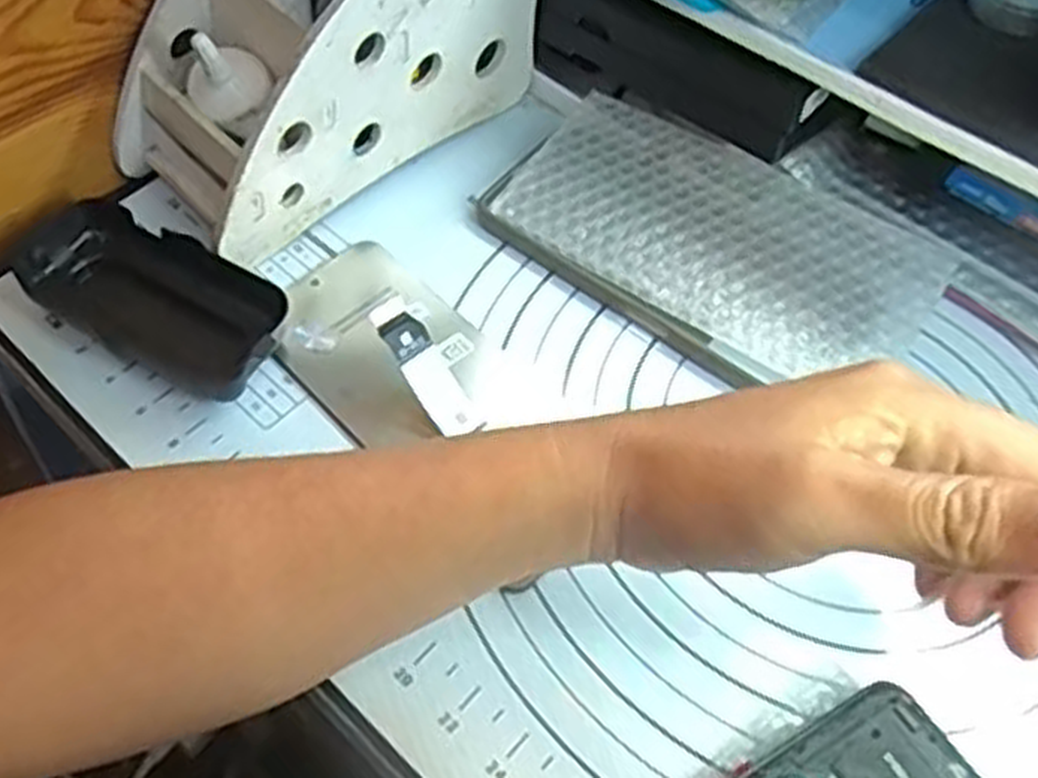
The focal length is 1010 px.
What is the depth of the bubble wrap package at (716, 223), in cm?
43.2
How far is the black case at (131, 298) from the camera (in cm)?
40.6
